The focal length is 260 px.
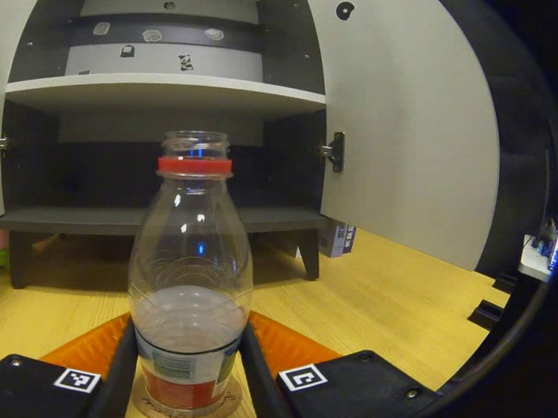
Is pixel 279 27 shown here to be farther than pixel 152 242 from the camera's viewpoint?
Yes

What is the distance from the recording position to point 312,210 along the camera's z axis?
0.391 m

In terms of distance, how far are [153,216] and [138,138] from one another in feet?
1.464

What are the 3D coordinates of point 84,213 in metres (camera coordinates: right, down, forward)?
(-0.239, 0.010, 0.246)

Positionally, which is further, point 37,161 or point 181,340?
point 37,161

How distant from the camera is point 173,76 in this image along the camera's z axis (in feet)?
0.782

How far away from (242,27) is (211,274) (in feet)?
2.255

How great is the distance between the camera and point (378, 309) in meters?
0.338

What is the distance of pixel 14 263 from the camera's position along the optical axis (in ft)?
0.602

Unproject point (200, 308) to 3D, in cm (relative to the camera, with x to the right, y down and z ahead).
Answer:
(-2.9, 4.7, 9.2)

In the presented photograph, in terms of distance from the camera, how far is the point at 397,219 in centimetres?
26.2

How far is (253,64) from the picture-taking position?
21.18 inches

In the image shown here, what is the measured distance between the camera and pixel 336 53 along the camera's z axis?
0.306 metres

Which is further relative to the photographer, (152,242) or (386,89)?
(386,89)

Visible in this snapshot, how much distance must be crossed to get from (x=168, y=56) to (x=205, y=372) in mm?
631

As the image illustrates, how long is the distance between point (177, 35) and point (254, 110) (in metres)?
0.316

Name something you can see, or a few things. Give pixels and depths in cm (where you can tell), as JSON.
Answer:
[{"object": "bottle", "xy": [191, 276], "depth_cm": 9.0}, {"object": "table", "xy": [379, 291], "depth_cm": 39.4}, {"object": "coaster", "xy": [186, 413]}, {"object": "cabinet", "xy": [166, 91], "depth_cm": 27.0}]

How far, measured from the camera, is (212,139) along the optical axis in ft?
0.298
